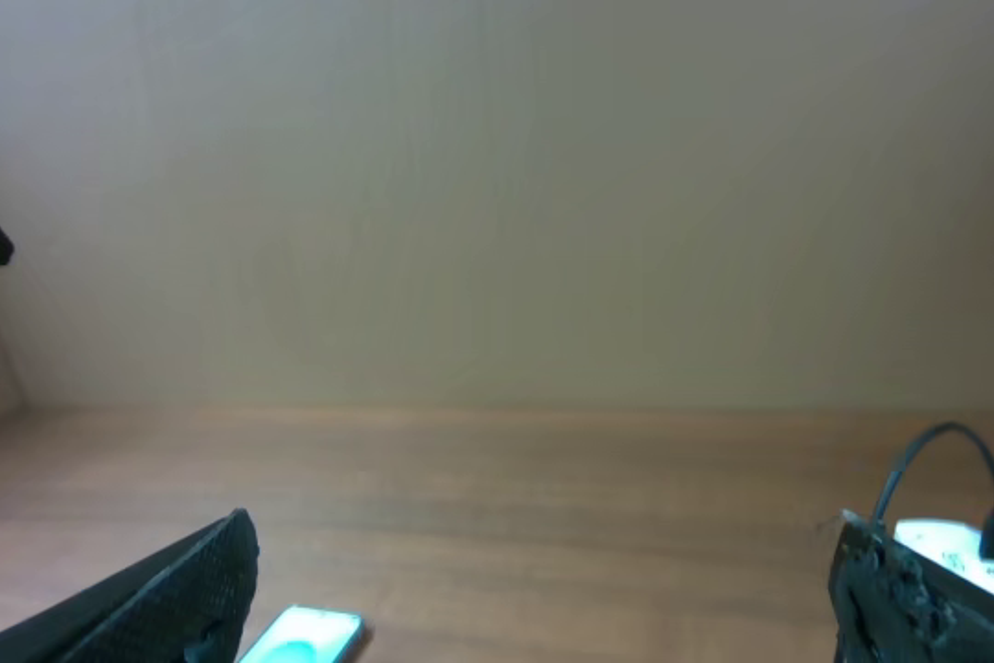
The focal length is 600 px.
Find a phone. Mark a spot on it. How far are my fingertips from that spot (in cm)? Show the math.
Where the fingertips would meet: at (544, 549), depth ~ 9.5 cm
Phone: at (313, 636), depth ~ 40.0 cm
Forward = object depth - fingertip depth = 40.0 - 9.5 = 30.5 cm
Right of the fingertips ~ -15.7 cm
Down from the fingertips ~ 17.2 cm
Distance = sqrt(forward**2 + right**2 + down**2) = sqrt(30.5**2 + (-15.7)**2 + 17.2**2) = 38.4 cm
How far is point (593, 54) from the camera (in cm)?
55.7
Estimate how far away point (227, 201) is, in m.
0.709
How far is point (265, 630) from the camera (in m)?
0.424
